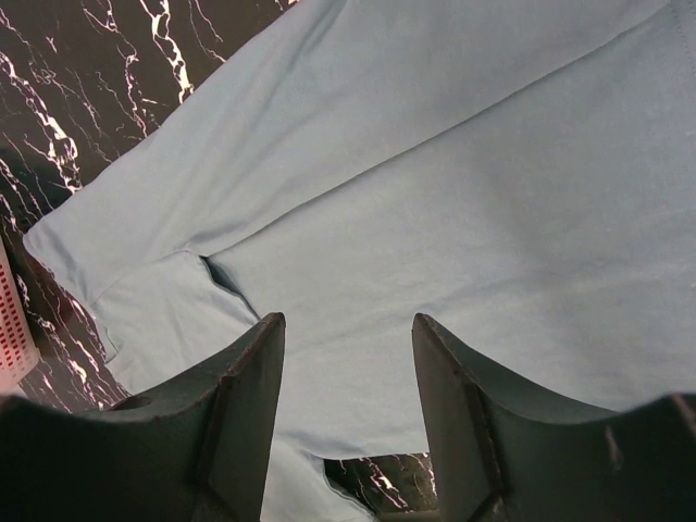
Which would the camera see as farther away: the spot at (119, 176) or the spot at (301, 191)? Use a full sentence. Comparing how far the spot at (119, 176) and the spot at (301, 191) are from the camera, the farther is the spot at (119, 176).
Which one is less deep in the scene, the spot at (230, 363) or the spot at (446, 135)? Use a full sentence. Between the spot at (230, 363) and the spot at (446, 135), the one that comes first in depth is the spot at (230, 363).
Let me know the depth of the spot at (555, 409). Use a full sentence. The depth of the spot at (555, 409) is 6.7 centimetres.
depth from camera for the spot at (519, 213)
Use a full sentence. From the lens, the spot at (519, 213) is about 27.0 centimetres away.
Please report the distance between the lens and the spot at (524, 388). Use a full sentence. Looking through the camera, the spot at (524, 388) is about 8.2 centimetres away.
